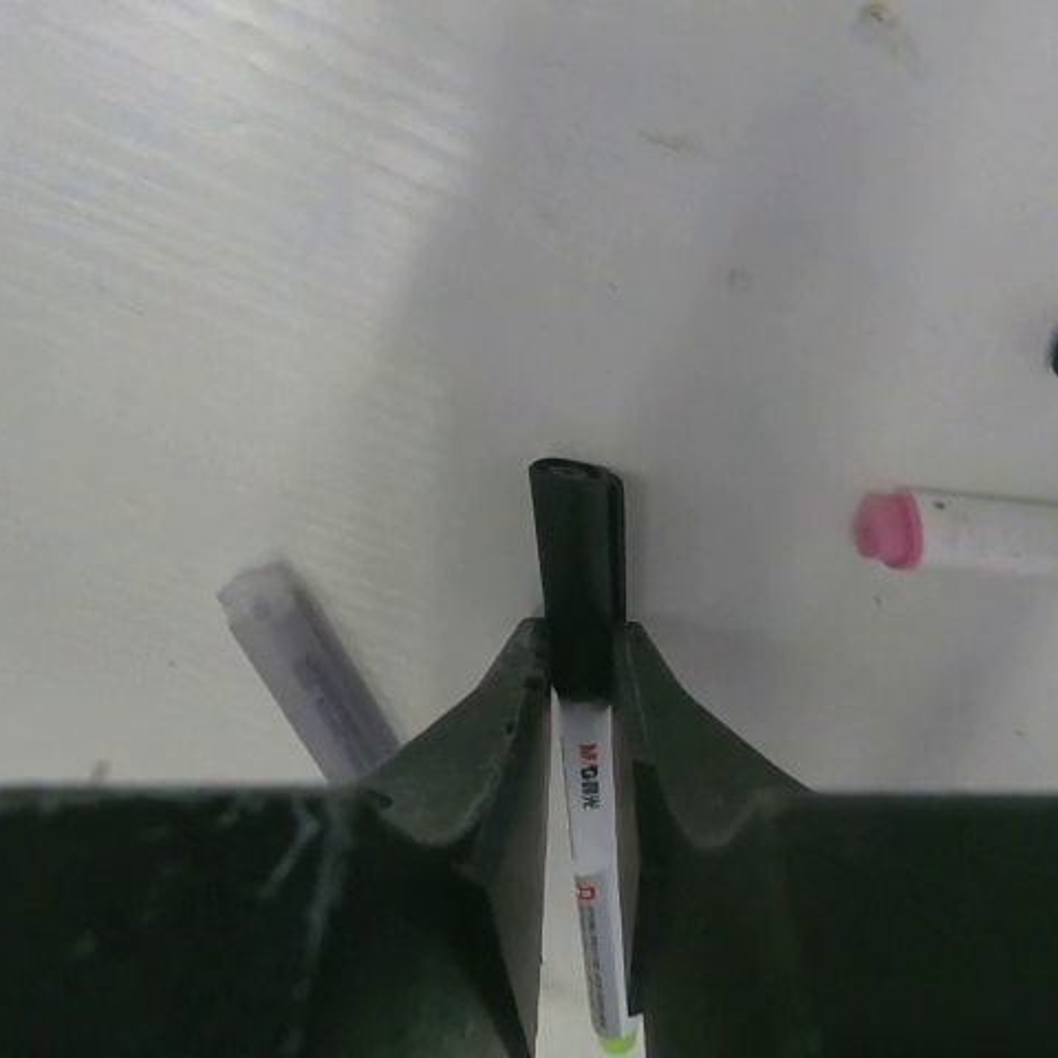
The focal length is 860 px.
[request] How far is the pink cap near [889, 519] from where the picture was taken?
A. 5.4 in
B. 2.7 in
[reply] A
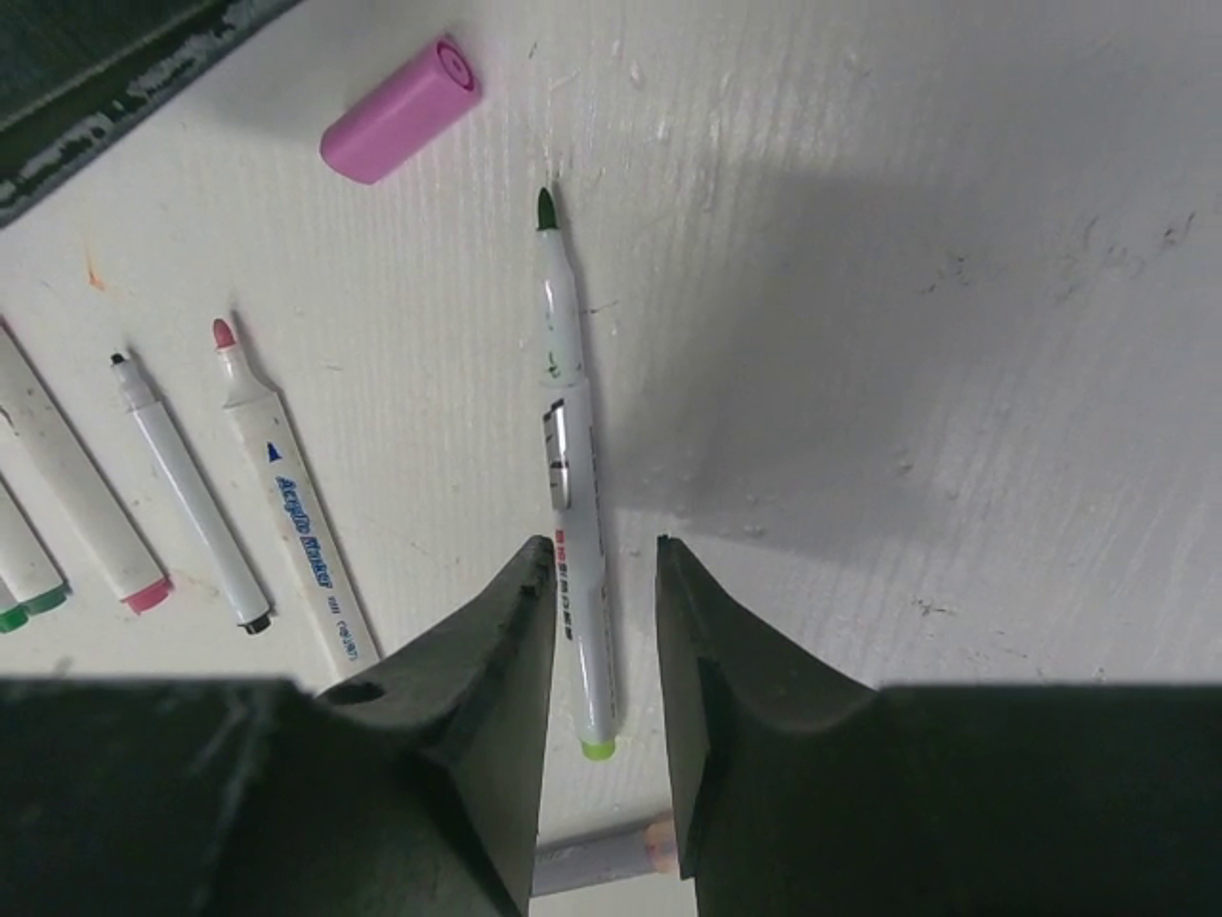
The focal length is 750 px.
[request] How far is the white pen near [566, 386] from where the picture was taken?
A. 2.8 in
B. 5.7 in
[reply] B
